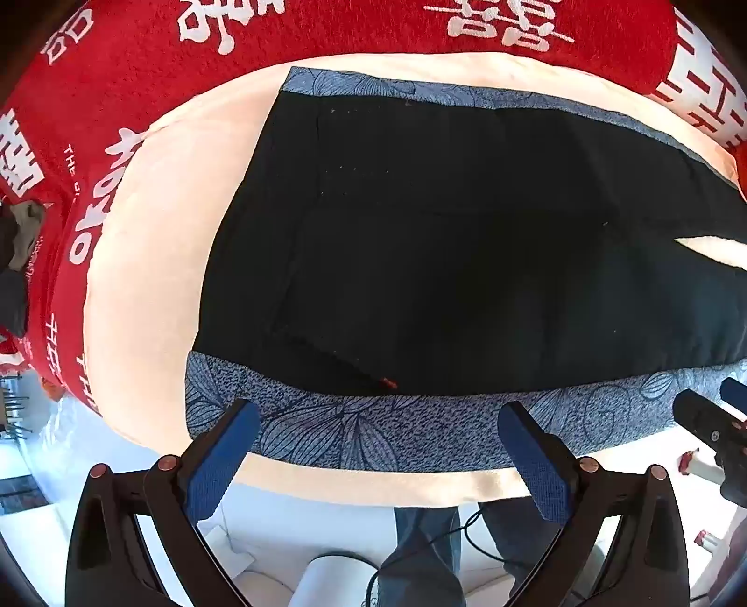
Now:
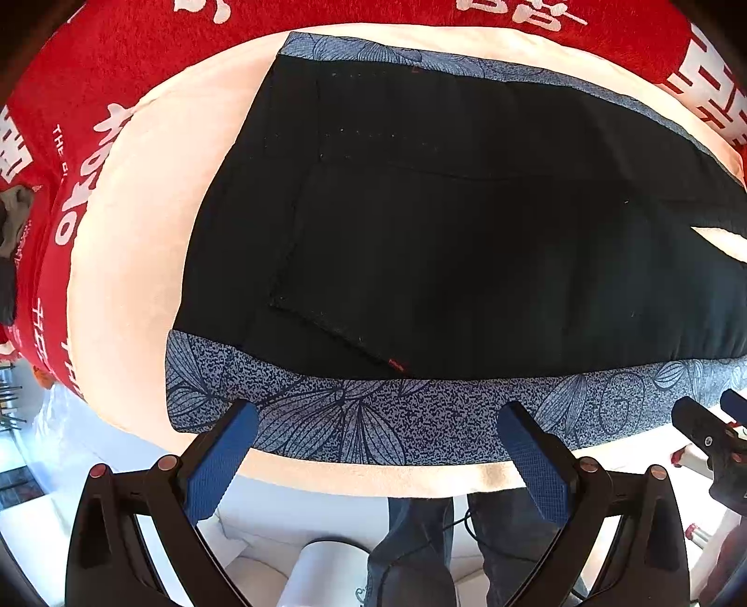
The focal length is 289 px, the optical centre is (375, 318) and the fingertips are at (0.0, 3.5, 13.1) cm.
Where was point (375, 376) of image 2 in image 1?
[371, 393]
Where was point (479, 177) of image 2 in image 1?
[465, 209]
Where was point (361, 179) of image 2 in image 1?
[356, 216]
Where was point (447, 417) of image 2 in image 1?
[435, 428]
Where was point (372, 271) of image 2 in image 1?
[365, 302]
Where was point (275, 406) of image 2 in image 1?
[283, 419]
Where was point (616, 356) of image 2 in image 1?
[598, 370]
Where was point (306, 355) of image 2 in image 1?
[306, 374]
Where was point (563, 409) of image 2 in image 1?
[546, 421]
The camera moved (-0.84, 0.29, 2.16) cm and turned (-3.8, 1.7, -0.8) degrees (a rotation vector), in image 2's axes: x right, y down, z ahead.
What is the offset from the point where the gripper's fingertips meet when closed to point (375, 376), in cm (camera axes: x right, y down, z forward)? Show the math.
In image 1: (371, 393)
Lens distortion: small
Corrected for the turn = (371, 393) rotated by (3.8, -1.7, 0.8) degrees = (362, 373)
Shift in x = 362 - 375 = -13 px
Pixels from centre = 362 - 375 = -13 px
Depth = (focal length · move right - pixels from centre · move ahead) / shift = (289 · (-0.84) - (-13) · 2.16) / (-13) = (-242.76 - (-28.08)) / (-13) = -214.68 / (-13) = 16.5 cm
Right of the camera = (x - centre x) · depth / focal length = (375 - 375) · 16.5 / 289 = 0.0 cm
Down from the camera = (y - centre y) · depth / focal length = (376 - 318) · 16.5 / 289 = 3.3 cm
From the fingertips = (right, down, depth) - fingertips = (0.0, 3.3, 16.5) - (0.0, 3.5, 13.1) = (0.0, -0.2, 3.4) cm
Would the fingertips close on that exact spot? no
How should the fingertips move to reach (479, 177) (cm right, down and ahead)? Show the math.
In image 1: (465, 209)
Lens distortion: too large to triangulate
Depth ≈ 17.5 cm
Right of the camera ≈ 7.2 cm
Down from the camera ≈ -9.9 cm
From the fingertips = (right, down, depth) - fingertips = (7.2, -9.9, 17.5) - (0.0, 3.5, 13.1) = (7.2, -13.4, 4.4) cm
Would the fingertips close on that exact spot? no
